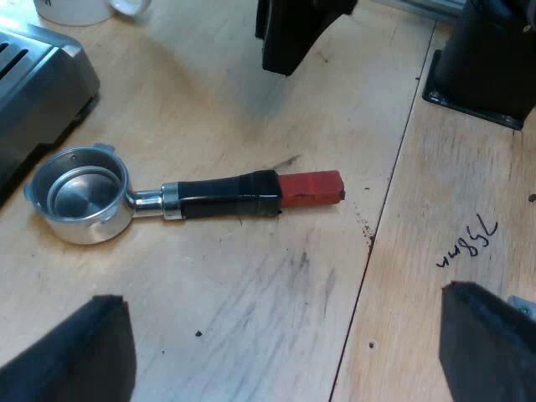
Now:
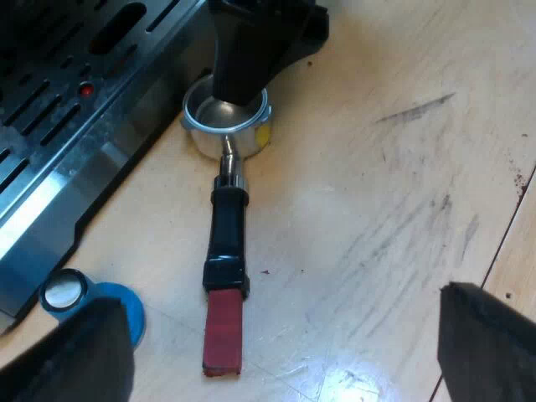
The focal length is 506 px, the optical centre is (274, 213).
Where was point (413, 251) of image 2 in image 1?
[277, 313]
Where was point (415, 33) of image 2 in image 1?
[259, 100]
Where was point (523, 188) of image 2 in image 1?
[371, 238]
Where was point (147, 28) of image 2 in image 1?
out of view
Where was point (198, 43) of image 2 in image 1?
[28, 119]
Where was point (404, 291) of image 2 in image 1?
[272, 356]
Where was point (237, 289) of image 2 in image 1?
hidden
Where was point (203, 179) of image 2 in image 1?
[42, 264]
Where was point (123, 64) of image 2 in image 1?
out of view
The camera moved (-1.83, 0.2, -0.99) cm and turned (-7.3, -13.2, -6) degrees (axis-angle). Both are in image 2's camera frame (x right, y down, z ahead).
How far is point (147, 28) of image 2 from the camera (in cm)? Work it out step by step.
Match in image 1: out of view, so can't triangulate
Estimated depth: about 35.9 cm
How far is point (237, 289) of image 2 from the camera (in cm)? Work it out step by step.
Match in image 1: hidden, so can't triangulate
Estimated depth: about 30.3 cm
